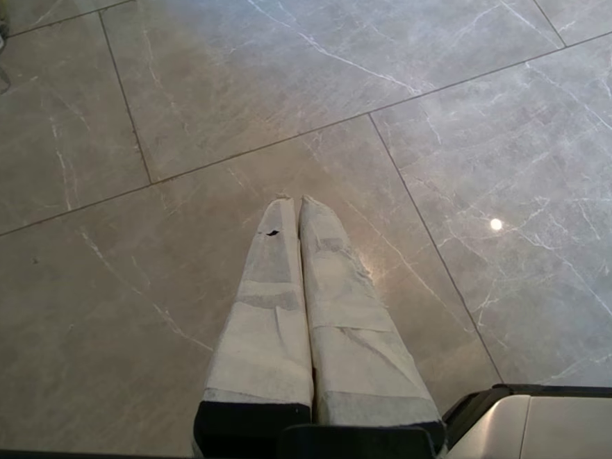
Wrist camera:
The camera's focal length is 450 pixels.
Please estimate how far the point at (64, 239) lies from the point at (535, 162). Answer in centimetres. 82.4
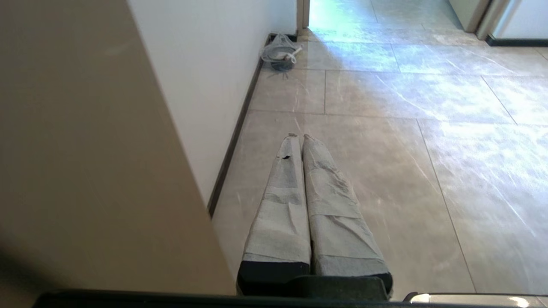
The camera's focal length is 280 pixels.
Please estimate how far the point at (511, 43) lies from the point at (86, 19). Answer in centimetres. 226.6
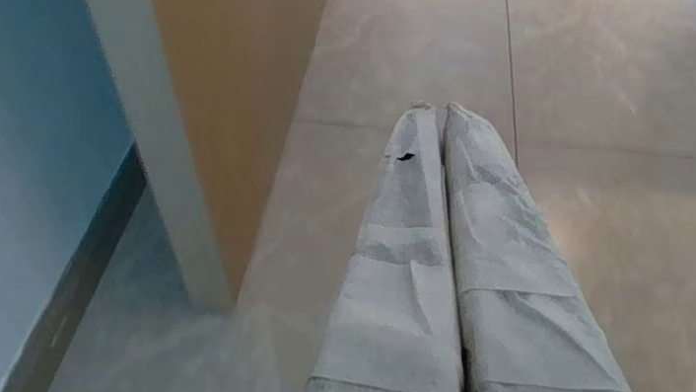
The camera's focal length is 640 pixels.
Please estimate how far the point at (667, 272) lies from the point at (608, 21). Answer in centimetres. 67.5
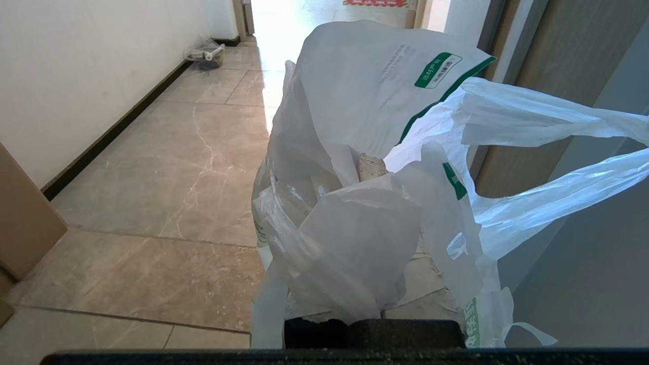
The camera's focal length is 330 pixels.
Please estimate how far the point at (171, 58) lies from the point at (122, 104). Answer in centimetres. 47.7
